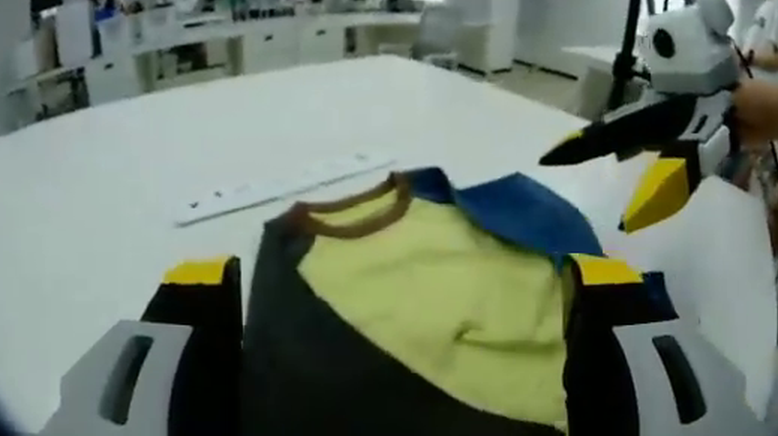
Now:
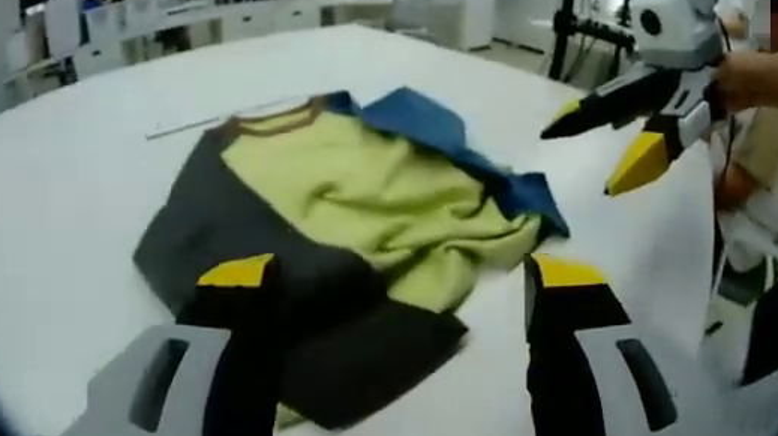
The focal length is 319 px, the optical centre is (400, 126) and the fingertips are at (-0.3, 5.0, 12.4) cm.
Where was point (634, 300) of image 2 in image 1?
out of view
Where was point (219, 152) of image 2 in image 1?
[294, 264]
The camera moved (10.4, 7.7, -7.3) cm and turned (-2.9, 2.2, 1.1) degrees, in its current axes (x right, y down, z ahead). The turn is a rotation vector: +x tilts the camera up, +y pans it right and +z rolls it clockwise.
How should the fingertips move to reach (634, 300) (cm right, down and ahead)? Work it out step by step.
Same point in image 1: out of view, so can't triangulate
Depth by eye ~ 15.7 cm
Right of the camera ~ 17.0 cm
Down from the camera ~ 12.6 cm
From the fingertips = (right, down, depth) - fingertips = (17.0, 12.6, 15.7) - (-0.3, 5.0, 12.4) = (17.3, 7.6, 3.3) cm
Is that point where the fingertips would close? no
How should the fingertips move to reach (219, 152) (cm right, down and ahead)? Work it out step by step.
Same point in image 1: (294, 264)
Lens distortion: too large to triangulate
Depth by eye ~ 30.9 cm
Right of the camera ~ -19.8 cm
Down from the camera ~ 2.8 cm
From the fingertips = (right, down, depth) - fingertips = (-19.8, 2.8, 30.9) - (-0.3, 5.0, 12.4) = (-19.5, -2.2, 18.5) cm
Is that point where the fingertips would close? no
